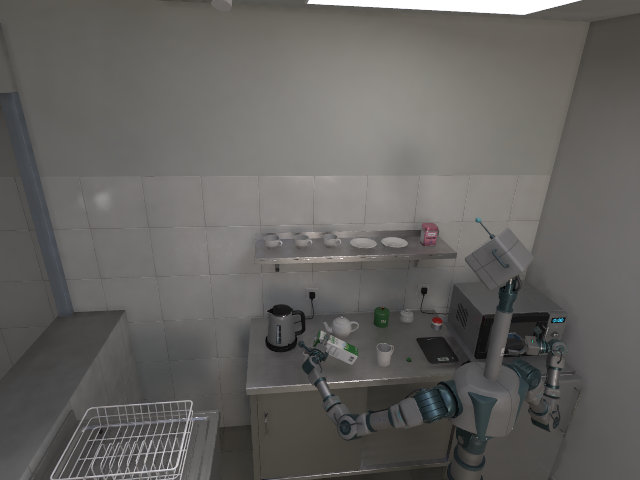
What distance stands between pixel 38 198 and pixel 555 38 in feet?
9.088

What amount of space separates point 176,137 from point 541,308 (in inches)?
85.50

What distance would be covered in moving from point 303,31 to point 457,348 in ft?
6.102

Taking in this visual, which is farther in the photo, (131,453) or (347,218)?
(347,218)

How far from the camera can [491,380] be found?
1.394 m

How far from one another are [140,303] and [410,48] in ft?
6.738

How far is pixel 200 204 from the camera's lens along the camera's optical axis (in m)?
2.107

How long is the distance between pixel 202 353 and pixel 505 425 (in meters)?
1.796

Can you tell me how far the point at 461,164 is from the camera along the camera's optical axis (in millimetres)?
2203

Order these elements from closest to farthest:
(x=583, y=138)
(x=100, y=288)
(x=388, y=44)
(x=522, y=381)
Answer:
(x=522, y=381), (x=388, y=44), (x=583, y=138), (x=100, y=288)

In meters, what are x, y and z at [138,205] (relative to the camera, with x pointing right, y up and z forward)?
(-0.973, 0.185, 2.068)

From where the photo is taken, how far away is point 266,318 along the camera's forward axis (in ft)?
7.934

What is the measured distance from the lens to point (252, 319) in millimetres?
2404

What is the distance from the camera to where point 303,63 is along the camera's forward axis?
1903 millimetres

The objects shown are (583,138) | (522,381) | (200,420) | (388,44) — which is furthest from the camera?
(583,138)

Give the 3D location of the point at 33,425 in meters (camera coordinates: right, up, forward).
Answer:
(-1.129, -0.731, 1.521)

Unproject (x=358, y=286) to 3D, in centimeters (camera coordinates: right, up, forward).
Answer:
(24.2, -29.2, 242.8)

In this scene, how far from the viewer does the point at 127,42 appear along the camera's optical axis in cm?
177.9

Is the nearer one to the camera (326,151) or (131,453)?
(131,453)

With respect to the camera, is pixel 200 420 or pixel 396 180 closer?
pixel 200 420

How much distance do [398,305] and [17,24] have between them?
2.445 meters

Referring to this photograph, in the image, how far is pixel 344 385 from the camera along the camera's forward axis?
1936 millimetres

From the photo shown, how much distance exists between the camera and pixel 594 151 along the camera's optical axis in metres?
1.986
